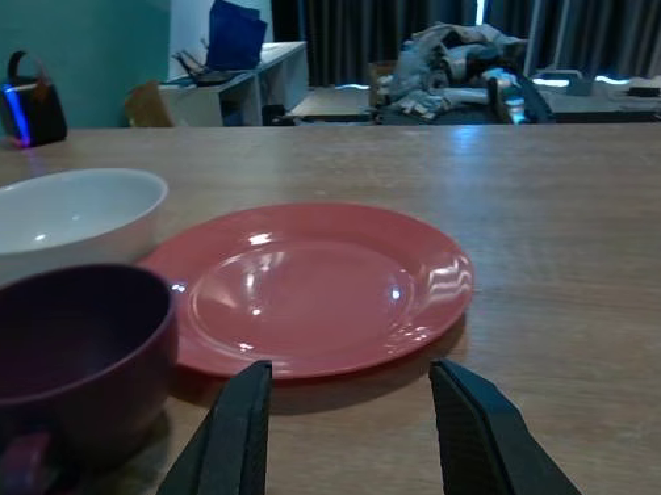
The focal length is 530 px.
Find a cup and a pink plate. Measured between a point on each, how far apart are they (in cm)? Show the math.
Cup: at (92, 393), depth: about 17.8 cm
Pink plate: at (323, 289), depth: about 32.0 cm
Difference in the image plane: about 9.4 cm
Depth difference = 32.0 - 17.8 = 14.2 cm
Distance = sqrt(difference in the image plane^2 + depth difference^2) = sqrt(9.4^2 + 14.2^2) = 17.0 cm
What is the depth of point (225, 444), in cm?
7.7
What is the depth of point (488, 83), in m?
1.517
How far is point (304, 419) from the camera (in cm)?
23.4
